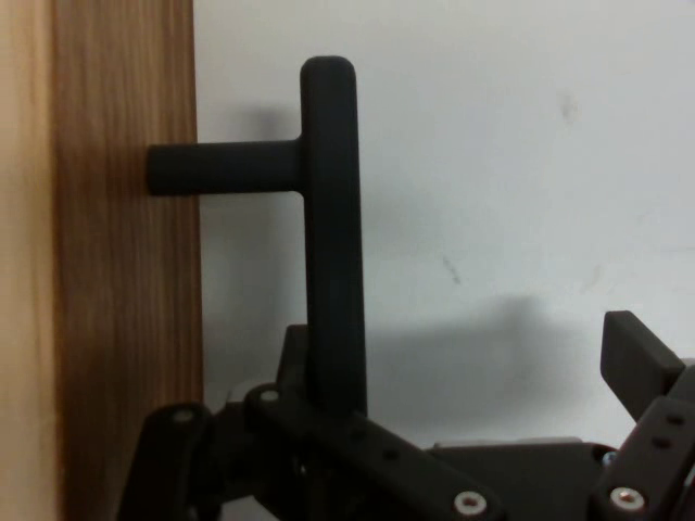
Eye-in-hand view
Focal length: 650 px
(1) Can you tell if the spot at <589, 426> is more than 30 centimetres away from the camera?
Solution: No.
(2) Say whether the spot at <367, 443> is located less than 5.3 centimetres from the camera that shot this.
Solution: No.
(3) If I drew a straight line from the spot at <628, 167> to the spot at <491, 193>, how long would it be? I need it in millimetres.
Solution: About 47 millimetres.
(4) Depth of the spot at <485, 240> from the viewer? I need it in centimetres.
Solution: About 22.9 centimetres.
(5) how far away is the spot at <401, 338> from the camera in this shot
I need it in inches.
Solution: About 9.0 inches.
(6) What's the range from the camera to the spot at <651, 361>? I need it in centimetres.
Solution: About 15.3 centimetres.
